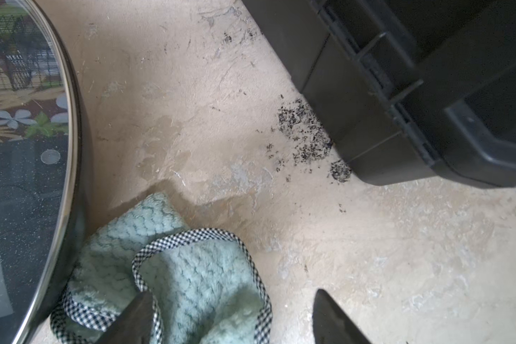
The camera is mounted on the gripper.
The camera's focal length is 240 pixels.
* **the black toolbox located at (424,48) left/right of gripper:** right
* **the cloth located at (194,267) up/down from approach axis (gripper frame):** 0.045 metres down
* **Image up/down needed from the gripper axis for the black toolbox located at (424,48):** up
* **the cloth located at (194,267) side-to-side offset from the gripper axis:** 0.026 metres to the left
